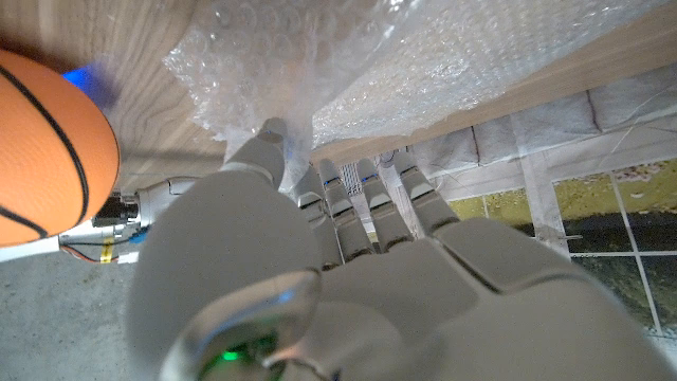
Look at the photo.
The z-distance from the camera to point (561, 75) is 34.2 cm.
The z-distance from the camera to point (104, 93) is 20.8 cm.
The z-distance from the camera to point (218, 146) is 39.0 cm.
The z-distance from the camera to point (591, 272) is 39.8 cm.
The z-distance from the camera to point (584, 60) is 30.9 cm.
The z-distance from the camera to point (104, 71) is 18.2 cm.
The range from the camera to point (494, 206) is 51.7 cm.
